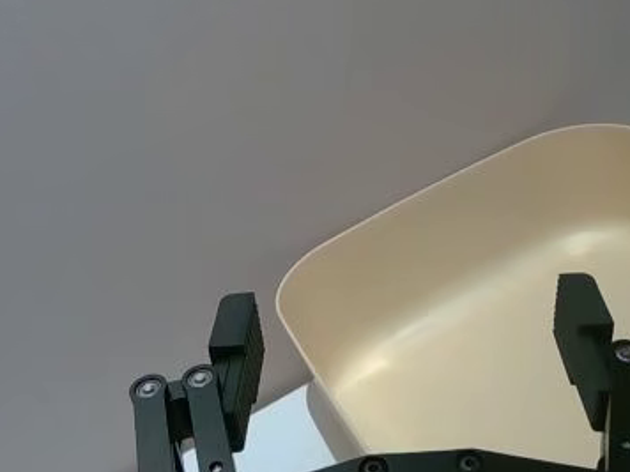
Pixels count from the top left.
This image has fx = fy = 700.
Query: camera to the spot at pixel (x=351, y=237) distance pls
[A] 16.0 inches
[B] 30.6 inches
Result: [A] 16.0 inches
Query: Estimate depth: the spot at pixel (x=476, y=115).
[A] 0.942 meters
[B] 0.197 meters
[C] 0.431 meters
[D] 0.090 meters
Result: [C] 0.431 meters
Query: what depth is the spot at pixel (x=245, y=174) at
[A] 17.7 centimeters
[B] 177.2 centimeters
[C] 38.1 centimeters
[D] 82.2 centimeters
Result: [C] 38.1 centimeters
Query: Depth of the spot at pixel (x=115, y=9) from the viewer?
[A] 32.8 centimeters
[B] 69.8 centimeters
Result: [A] 32.8 centimeters
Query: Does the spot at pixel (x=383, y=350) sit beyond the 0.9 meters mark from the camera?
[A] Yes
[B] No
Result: [B] No
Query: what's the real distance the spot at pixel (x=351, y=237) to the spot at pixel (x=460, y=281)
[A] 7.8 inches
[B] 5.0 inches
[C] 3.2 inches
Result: [C] 3.2 inches
